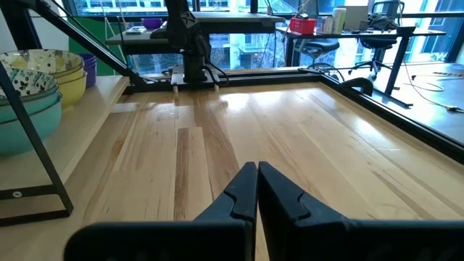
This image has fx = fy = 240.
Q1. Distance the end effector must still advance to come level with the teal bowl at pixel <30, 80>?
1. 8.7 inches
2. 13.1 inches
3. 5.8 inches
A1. 1.

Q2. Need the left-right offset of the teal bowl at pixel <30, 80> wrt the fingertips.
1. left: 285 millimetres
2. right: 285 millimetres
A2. 1.

